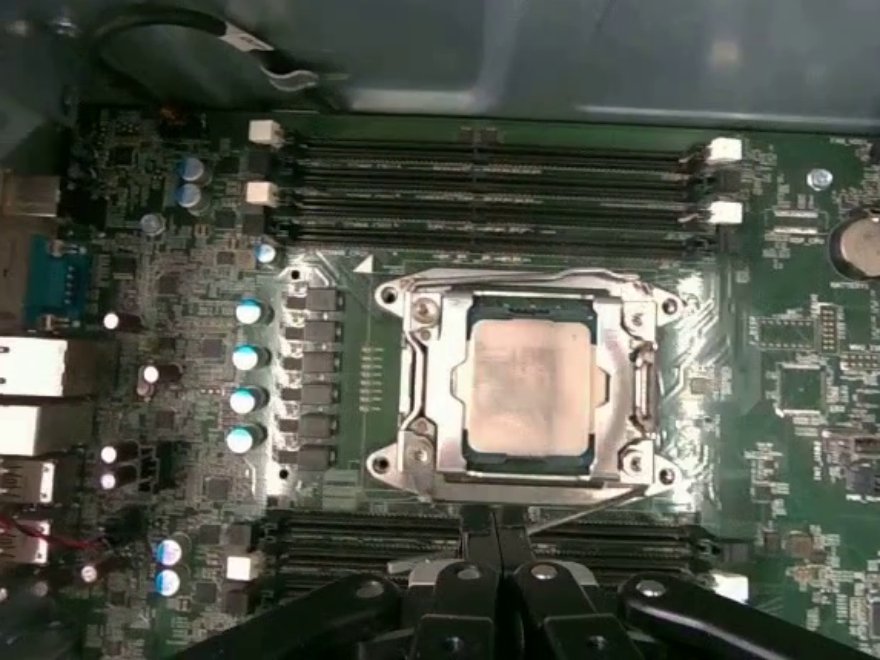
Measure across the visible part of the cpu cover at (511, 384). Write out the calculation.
True span ≈ 8.2 cm
Edge pixels: (400, 379), (654, 391)
Apparent span = √((654 - 400)² + (391 - 379)²) = 254 px
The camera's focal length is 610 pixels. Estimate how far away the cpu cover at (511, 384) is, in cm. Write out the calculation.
Distance = focal length × true span / apparent span = 610 × 8.2 / 254 = 19.7 cm
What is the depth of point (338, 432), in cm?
20.1
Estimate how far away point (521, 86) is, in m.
0.190
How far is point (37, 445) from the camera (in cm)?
17.4
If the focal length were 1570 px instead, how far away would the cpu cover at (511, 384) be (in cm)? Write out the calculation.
Distance = focal length × true span / apparent span = 1570 × 8.2 / 254 = 50.7 cm
